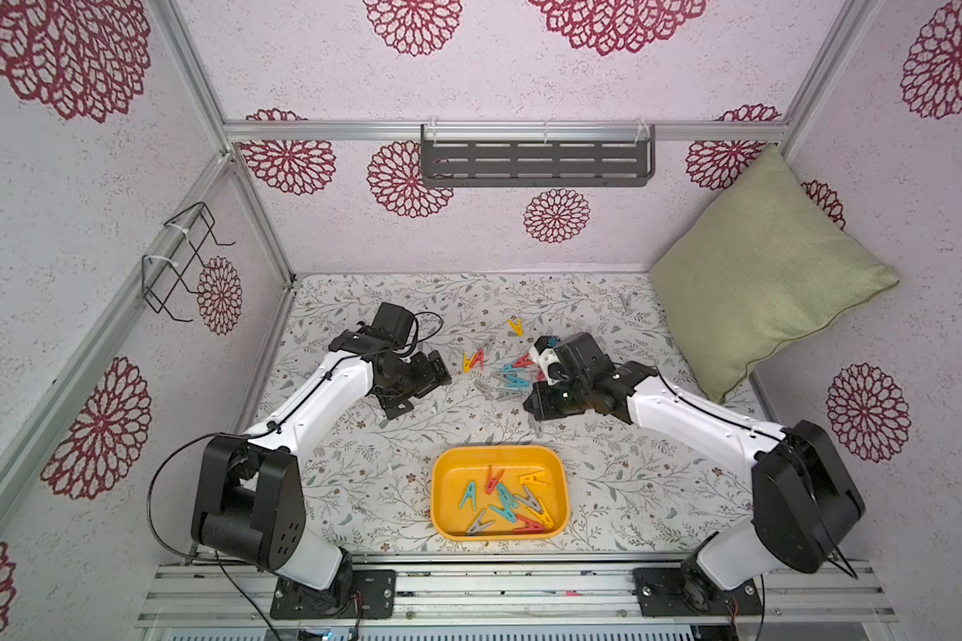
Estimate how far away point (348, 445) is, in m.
0.928
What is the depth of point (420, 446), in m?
0.928
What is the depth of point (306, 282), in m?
1.235
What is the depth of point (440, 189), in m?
1.086
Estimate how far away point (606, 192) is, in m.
1.104
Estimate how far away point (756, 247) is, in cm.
89.1
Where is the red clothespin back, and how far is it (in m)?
(494, 479), 0.873 m
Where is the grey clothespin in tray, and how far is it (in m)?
(475, 527), 0.815 m
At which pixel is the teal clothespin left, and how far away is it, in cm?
(471, 491), 85.3 cm
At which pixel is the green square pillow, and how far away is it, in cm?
(764, 265), 87.3 cm
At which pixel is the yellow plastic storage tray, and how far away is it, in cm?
(478, 493), 86.5 cm
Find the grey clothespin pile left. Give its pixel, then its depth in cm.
(490, 390), 100.2 cm
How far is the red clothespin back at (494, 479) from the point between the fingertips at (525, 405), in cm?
15.8
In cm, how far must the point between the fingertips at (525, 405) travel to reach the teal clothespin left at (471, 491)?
19.3
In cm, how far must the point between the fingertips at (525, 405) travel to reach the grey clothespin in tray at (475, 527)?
23.9
